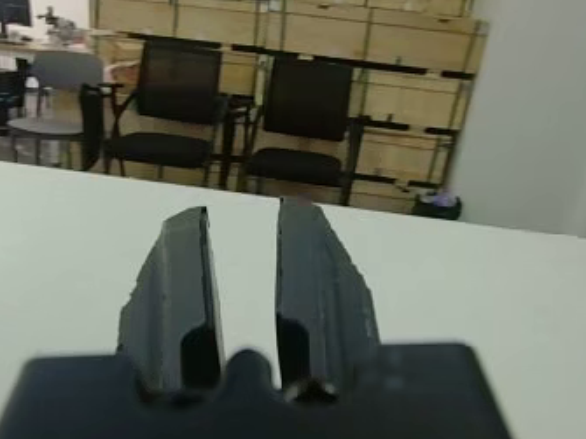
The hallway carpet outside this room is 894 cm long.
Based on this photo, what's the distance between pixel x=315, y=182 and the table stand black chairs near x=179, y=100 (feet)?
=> roughly 2.5 ft
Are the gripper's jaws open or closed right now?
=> The gripper is open, with a gap between its two jaws.
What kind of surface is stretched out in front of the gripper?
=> A plain white tabletop
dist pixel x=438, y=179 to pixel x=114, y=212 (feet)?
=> roughly 7.9 ft
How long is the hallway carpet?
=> 894 cm
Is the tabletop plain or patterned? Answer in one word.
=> Plain
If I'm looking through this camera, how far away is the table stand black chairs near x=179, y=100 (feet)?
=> roughly 8.0 ft
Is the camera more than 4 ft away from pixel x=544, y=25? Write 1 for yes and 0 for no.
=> 1
